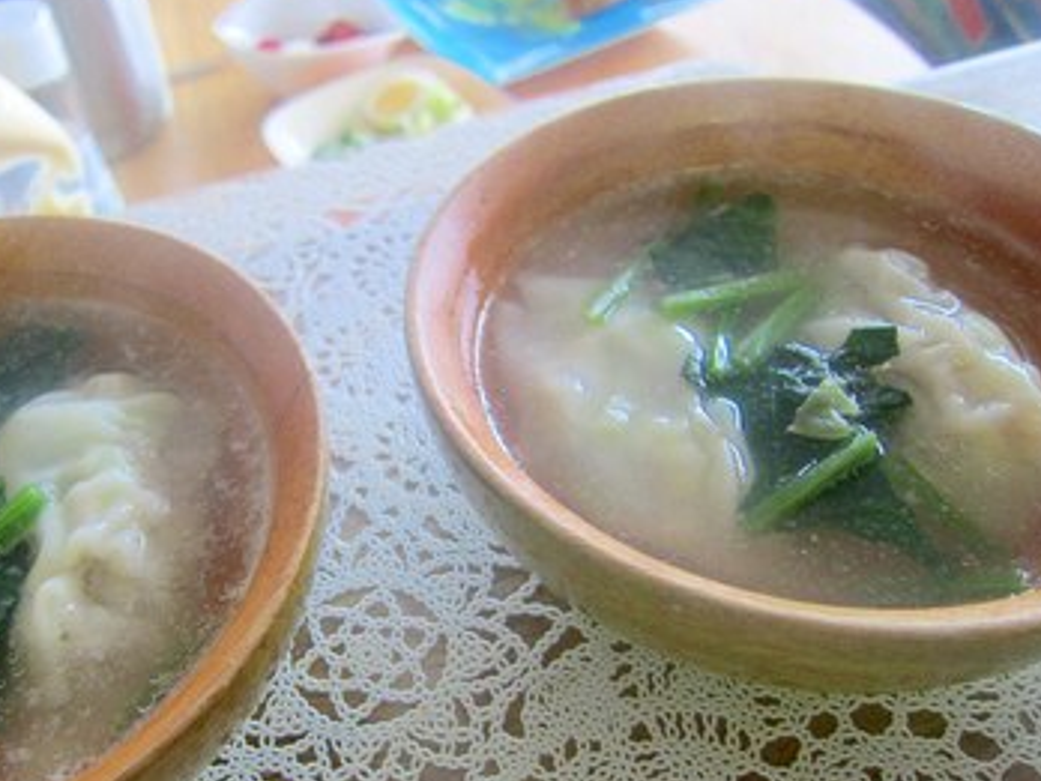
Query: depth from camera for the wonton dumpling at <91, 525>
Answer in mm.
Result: 274
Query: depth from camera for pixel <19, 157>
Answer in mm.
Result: 356
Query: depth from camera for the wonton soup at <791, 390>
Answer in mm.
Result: 282
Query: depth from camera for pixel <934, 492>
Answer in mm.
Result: 268
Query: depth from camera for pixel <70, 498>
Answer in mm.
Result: 279
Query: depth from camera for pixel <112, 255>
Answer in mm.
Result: 300
